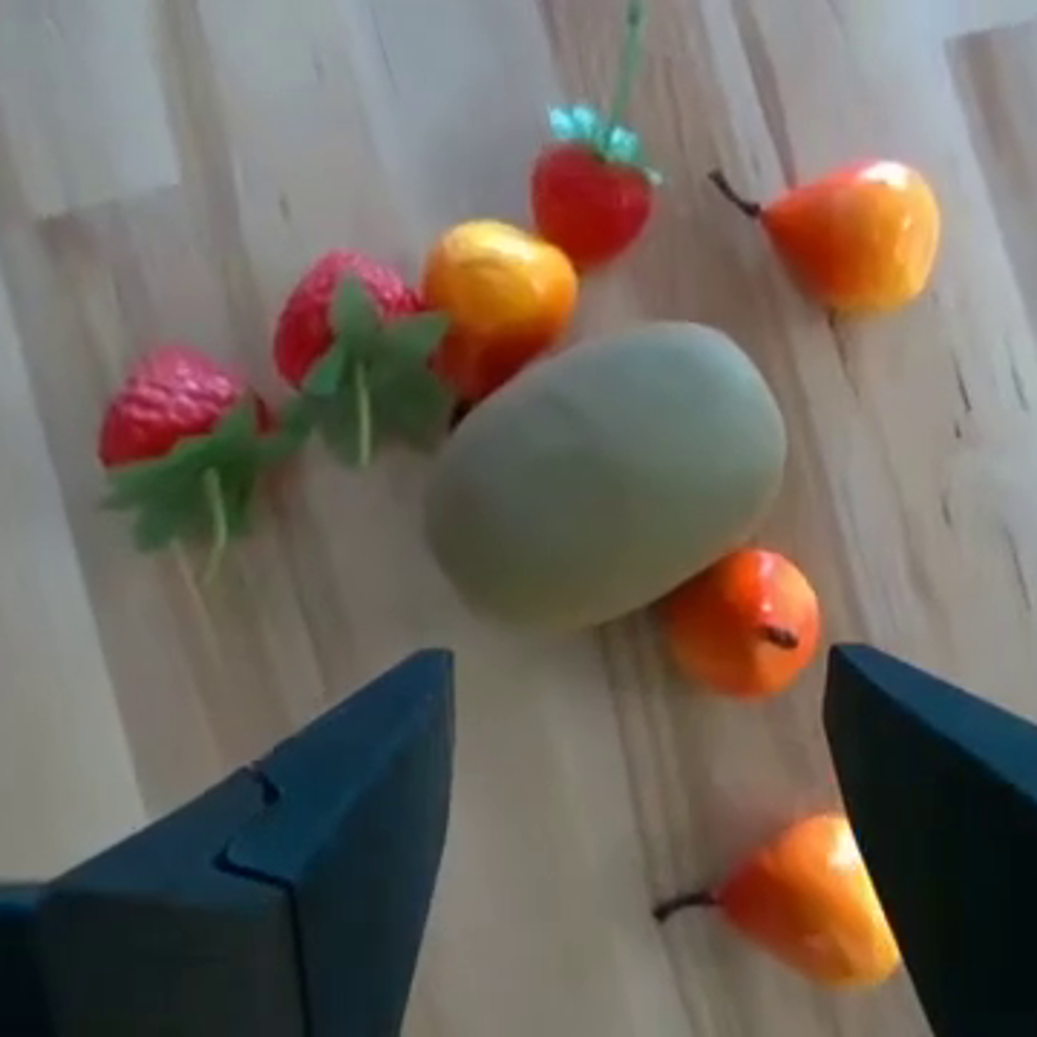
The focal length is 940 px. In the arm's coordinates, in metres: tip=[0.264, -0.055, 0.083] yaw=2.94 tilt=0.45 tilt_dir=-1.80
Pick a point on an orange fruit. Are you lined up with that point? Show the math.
Orange fruit: pixel (496, 272)
Where the gripper would land: (613, 643)
Error right in the picture: about -0.024 m
Error up in the picture: about 0.072 m
Picture right, in the arm's axes = (cos(yaw), sin(yaw)) = (cos(2.94), sin(2.94)) = (-0.980, 0.200)
Picture up, in the arm's axes = (-sin(yaw), cos(yaw)) = (-0.200, -0.980)
Move = error right * picture right + error up * picture up = -0.024 * (-0.980, 0.200) + 0.072 * (-0.200, -0.980) = (0.009, -0.075) m
New position = tip + move = (0.264, -0.055) + (0.009, -0.075) = (0.273, -0.130) m
Distance to move = sqrt(0.009^2 + (-0.075)^2) = 0.076 m
Lined up (within 0.02 m)? 0.076 >= 0.02, so no
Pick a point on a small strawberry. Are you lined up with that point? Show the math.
Small strawberry: pixel (361, 332)
Where the gripper would land: (613, 643)
Error right in the picture: about -0.049 m
Error up in the picture: about 0.058 m
Picture right, in the arm's axes = (cos(yaw), sin(yaw)) = (cos(2.94), sin(2.94)) = (-0.980, 0.200)
Picture up, in the arm's axes = (-sin(yaw), cos(yaw)) = (-0.200, -0.980)
Move = error right * picture right + error up * picture up = -0.049 * (-0.980, 0.200) + 0.058 * (-0.200, -0.980) = (0.036, -0.067) m
New position = tip + move = (0.264, -0.055) + (0.036, -0.067) = (0.300, -0.122) m
Distance to move = sqrt(0.036^2 + (-0.067)^2) = 0.076 m
Lined up (within 0.02 m)? 0.076 >= 0.02, so no
